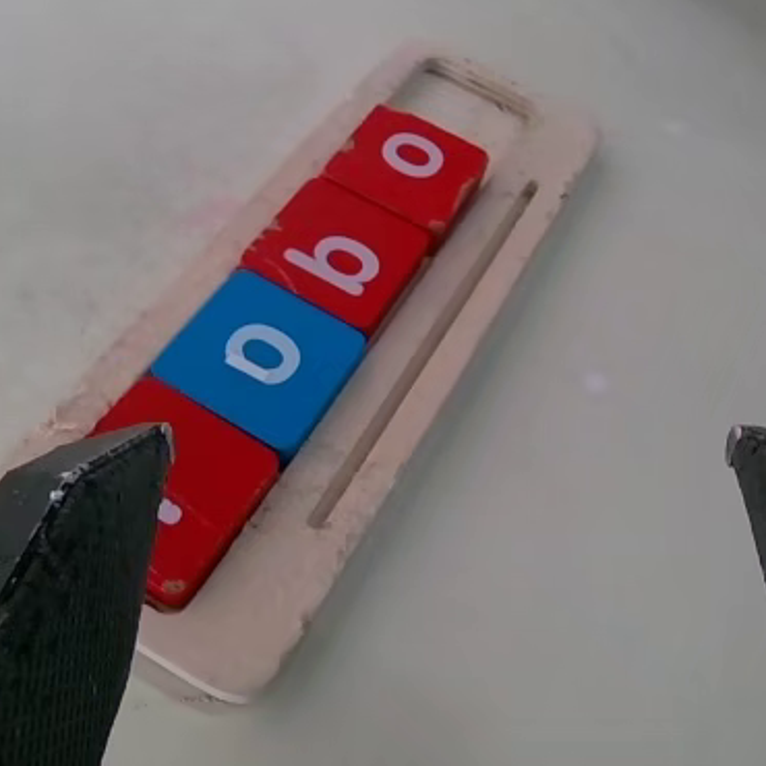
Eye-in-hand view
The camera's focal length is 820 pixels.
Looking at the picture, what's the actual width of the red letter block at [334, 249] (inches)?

Measured across, the red letter block at [334, 249] comes to 1.2 inches.

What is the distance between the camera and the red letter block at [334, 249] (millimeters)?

In this image, the depth of the red letter block at [334, 249] is roughly 174 millimeters.

